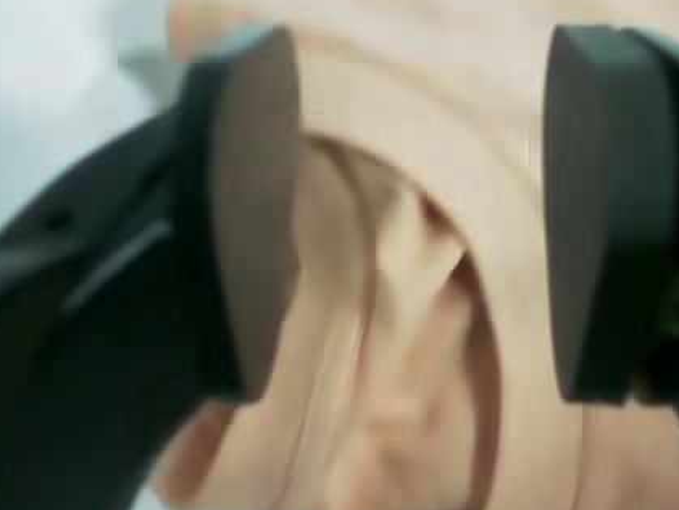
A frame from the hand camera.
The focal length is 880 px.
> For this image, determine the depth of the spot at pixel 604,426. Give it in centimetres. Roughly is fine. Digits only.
23
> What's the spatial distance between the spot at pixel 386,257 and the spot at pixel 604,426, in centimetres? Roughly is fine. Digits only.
7
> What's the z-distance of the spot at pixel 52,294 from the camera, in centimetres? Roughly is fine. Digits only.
8
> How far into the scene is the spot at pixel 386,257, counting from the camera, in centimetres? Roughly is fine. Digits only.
22
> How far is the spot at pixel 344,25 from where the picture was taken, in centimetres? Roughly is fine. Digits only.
23
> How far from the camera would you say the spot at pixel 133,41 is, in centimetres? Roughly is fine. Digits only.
25
